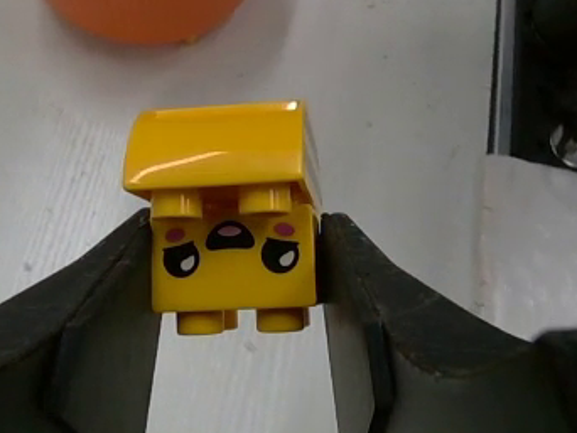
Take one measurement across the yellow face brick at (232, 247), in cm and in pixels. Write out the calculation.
True size ≈ 1.9 cm
Edge pixels: (231, 212), (235, 309)
Apparent size = √((235 - 231)² + (309 - 212)²) = 97 px
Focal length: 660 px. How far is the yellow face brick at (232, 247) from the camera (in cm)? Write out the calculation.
Distance = focal length · true size / apparent size = 660 · 1.9 / 97 = 12.9 cm
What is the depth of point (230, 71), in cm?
40.7
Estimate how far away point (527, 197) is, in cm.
38.7
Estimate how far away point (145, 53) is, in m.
0.406
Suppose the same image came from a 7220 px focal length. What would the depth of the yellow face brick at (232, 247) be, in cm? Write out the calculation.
Distance = focal length · true size / apparent size = 7220 · 1.9 / 97 = 141.4 cm
